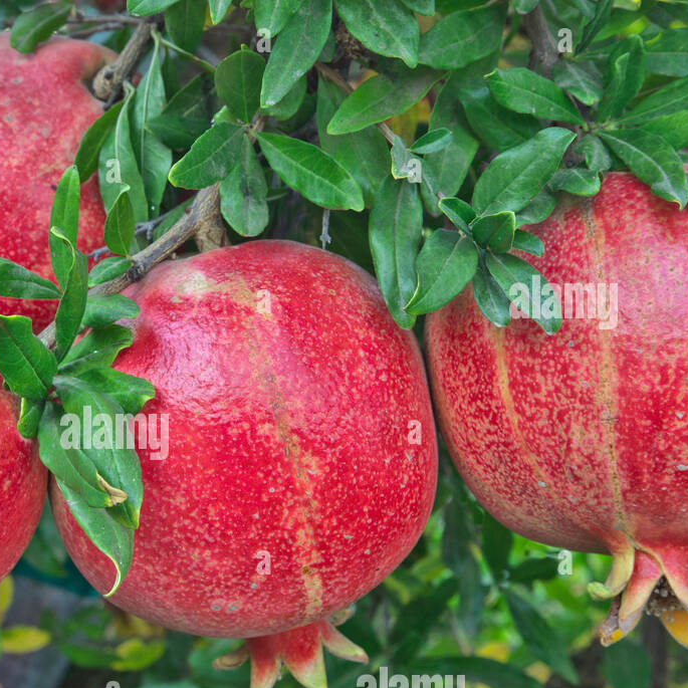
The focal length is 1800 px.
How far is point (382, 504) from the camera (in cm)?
41.4
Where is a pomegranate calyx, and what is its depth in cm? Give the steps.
Location: (293, 656)
Opposite edges: (217, 668), (354, 643)
Size in pixels = √((354 - 217)² + (668 - 643)²) = 139 px
Physical size ≈ 3.6 cm
Distance = focal length × physical size / size in pixels = 1800 × 3.6 / 139 = 46.6 cm
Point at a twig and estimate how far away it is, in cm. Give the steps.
Location: (159, 248)
Opposite edges: (41, 341), (218, 201)
Size in pixels = √((218 - 41)² + (341 - 201)²) = 226 px
Physical size ≈ 5.5 cm
Distance = focal length × physical size / size in pixels = 1800 × 5.5 / 226 = 43.8 cm
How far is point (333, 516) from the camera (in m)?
0.406
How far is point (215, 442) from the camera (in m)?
0.402
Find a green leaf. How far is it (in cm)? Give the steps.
Location: (396, 243)
Opposite edges: (394, 178), (397, 322)
Size in pixels = √((397 - 394)² + (322 - 178)²) = 144 px
Physical size ≈ 3.4 cm
Distance = focal length × physical size / size in pixels = 1800 × 3.4 / 144 = 42.5 cm
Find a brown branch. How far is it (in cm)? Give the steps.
Location: (123, 64)
Opposite edges: (97, 98), (152, 22)
Size in pixels = √((152 - 97)² + (98 - 22)²) = 94 px
Physical size ≈ 2.4 cm
Distance = focal length × physical size / size in pixels = 1800 × 2.4 / 94 = 46.0 cm
